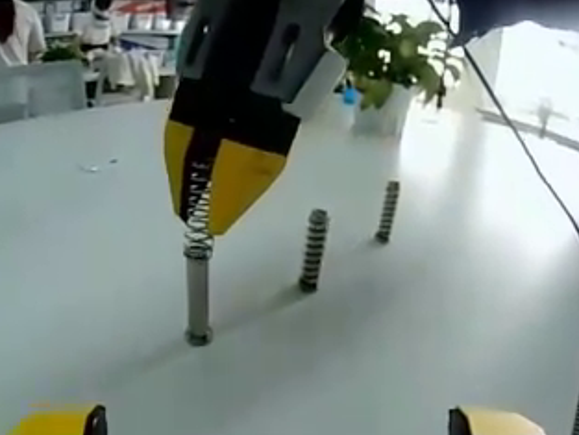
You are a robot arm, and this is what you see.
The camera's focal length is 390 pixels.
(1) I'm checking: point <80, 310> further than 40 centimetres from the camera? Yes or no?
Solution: No
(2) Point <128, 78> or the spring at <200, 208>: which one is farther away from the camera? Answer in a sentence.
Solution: Checking point <128, 78> against the spring at <200, 208>, the farther from the camera turns out to be point <128, 78>.
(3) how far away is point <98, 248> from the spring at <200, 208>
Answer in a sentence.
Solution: The distance of the spring at <200, 208> from point <98, 248> is about 17.5 centimetres.
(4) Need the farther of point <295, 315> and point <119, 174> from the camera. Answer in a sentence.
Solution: Comparing point <119, 174> and point <295, 315>, the more distant object is point <119, 174>.
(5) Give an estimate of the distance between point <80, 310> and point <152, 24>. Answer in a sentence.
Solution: Measured in 3D, the distance from point <80, 310> to point <152, 24> is 382.6 centimetres.
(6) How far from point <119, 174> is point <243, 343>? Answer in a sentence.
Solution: The actual distance between point <243, 343> and point <119, 174> is close to 35.8 centimetres.
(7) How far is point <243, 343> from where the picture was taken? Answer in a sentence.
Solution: From the look of it, point <243, 343> is 22.4 centimetres from the camera.
